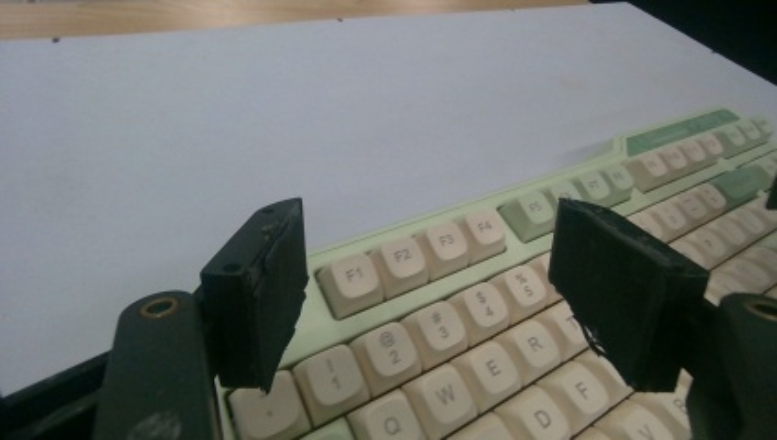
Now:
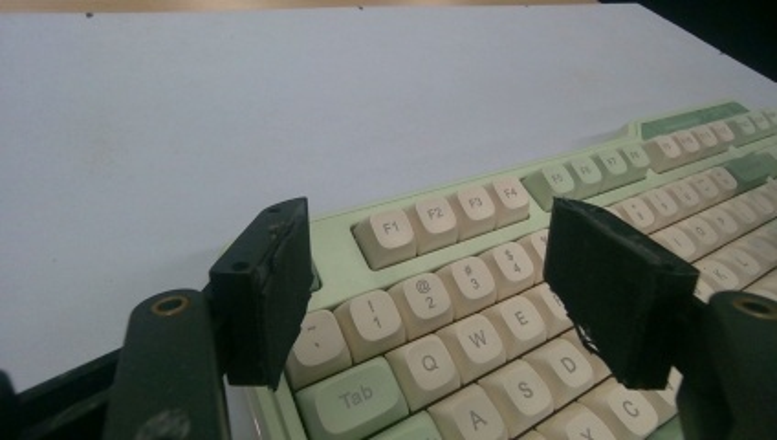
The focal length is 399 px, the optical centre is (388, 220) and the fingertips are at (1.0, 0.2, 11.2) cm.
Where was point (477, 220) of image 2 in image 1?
[448, 260]
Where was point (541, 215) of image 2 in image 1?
[519, 247]
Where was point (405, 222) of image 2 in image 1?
[370, 267]
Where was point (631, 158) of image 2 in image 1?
[614, 180]
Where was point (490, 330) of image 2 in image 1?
[458, 384]
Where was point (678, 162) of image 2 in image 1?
[665, 179]
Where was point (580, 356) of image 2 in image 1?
[554, 408]
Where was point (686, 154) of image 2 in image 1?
[673, 171]
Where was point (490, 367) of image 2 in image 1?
[458, 425]
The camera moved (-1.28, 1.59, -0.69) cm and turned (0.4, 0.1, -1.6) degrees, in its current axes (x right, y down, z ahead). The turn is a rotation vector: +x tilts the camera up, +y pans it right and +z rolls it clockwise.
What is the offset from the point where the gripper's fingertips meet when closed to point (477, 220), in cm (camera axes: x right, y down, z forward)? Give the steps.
In image 1: (448, 260)
Lens distortion: small
Corrected for the turn = (448, 260) rotated by (-0.4, -0.1, 1.6) degrees = (446, 264)
Disparity in y = 264 - 220 = 44 px
Pixels from centre = 264 - 220 = 44 px
Depth = (focal length * move down - pixels from centre * move ahead) / disparity = (399 * 1.59 - 44 * (-0.69)) / 44 = (634.41 - (-30.36)) / 44 = 664.77 / 44 = 15.1 cm
Right of the camera = (x - centre x) * depth / focal length = (477 - 388) * 15.1 / 399 = 3.4 cm
Down from the camera = (y - centre y) * depth / focal length = (220 - 220) * 15.1 / 399 = 0.0 cm
Offset = (right, down, depth) - fingertips = (3.4, 0.0, 15.1) - (1.0, 0.2, 11.2) = (2.4, -0.2, 3.9) cm
Is that point where the fingertips would close? no
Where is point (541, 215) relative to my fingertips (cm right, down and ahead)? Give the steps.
In image 1: (519, 247)
Lens distortion: small
Corrected for the turn = (519, 247) rotated by (-0.4, -0.1, 1.6) degrees = (517, 253)
Disparity in y = 253 - 215 = 38 px
Pixels from centre = 253 - 220 = 33 px
Depth = (focal length * move down - pixels from centre * move ahead) / disparity = (399 * 1.59 - 33 * (-0.69)) / 38 = (634.41 - (-22.77)) / 38 = 657.18 / 38 = 17.3 cm
Right of the camera = (x - centre x) * depth / focal length = (541 - 388) * 17.3 / 399 = 6.6 cm
Down from the camera = (y - centre y) * depth / focal length = (215 - 220) * 17.3 / 399 = -0.2 cm
Offset = (right, down, depth) - fingertips = (6.6, -0.2, 17.3) - (1.0, 0.2, 11.2) = (5.6, -0.4, 6.1) cm
Is that point where the fingertips would close? no
